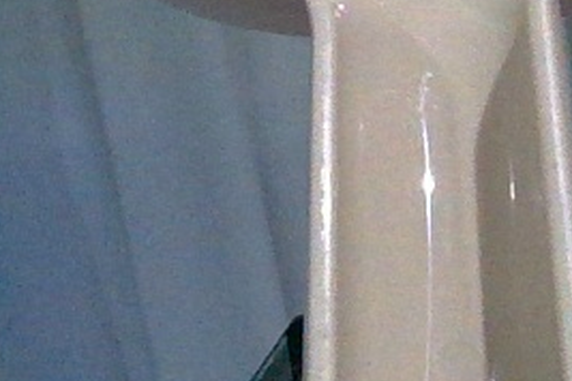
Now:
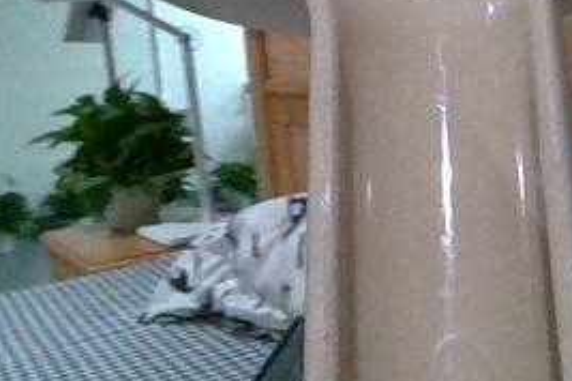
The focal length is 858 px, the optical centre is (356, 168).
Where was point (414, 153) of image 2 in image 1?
moved
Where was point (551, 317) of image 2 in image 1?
on the gripper
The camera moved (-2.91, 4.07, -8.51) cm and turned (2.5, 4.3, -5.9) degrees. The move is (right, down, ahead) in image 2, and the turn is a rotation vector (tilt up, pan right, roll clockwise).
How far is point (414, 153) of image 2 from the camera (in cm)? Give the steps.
Match in image 1: it moved, so can't triangulate
Depth ≈ 9.8 cm
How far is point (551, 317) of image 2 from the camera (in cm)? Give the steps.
Match in image 1: it moves with the camera, so can't triangulate
Depth ≈ 8.6 cm
